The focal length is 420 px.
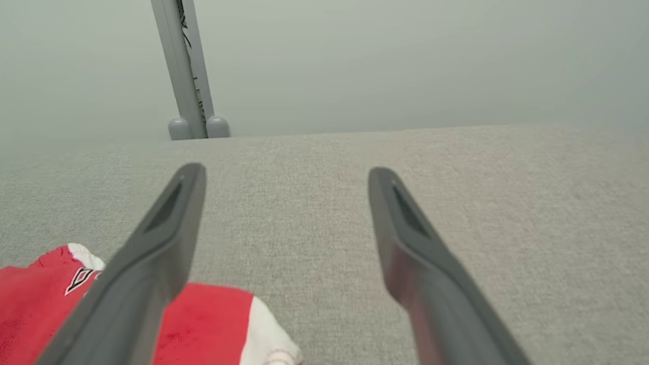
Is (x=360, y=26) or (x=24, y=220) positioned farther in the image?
(x=360, y=26)

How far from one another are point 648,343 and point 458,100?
53.6 cm

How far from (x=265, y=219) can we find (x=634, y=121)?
71.6 cm

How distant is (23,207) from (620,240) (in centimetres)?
45.6

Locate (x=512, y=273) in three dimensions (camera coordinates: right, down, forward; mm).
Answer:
(114, 55, 267)

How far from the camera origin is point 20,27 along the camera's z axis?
62.5cm

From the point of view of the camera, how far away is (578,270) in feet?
0.884

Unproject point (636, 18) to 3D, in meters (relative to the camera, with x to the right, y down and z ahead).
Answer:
(0.466, -0.246, 0.630)

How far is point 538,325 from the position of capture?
23.8 centimetres

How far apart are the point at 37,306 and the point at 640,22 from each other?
0.813 m

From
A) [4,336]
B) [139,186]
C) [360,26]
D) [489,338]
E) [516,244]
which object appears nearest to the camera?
[489,338]

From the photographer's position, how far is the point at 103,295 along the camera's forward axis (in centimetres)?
6.9

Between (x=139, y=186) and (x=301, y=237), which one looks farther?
(x=139, y=186)

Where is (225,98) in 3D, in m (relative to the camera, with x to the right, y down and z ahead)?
(-0.176, -0.148, 0.713)

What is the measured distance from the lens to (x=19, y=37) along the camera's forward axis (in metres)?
0.635

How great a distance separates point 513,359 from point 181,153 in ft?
1.285

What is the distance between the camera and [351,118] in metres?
0.734

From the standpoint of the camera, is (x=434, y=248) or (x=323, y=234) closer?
(x=434, y=248)

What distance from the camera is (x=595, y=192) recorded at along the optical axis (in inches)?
13.16

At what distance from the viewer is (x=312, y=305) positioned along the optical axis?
0.246m

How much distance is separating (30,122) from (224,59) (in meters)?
0.401

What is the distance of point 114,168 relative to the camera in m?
0.387

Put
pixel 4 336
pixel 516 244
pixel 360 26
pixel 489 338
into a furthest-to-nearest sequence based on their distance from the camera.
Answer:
pixel 360 26 > pixel 516 244 > pixel 4 336 > pixel 489 338
